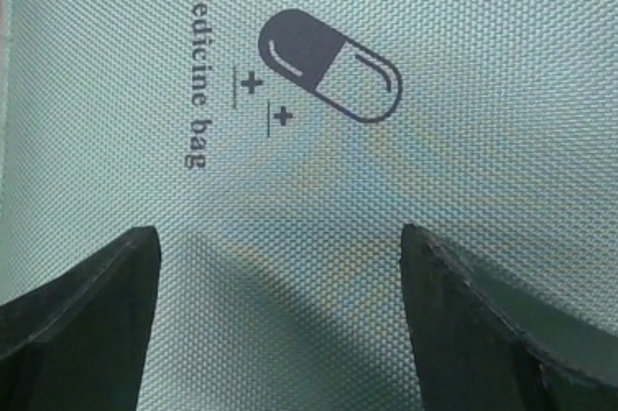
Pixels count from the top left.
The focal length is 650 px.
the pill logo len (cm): 4.0
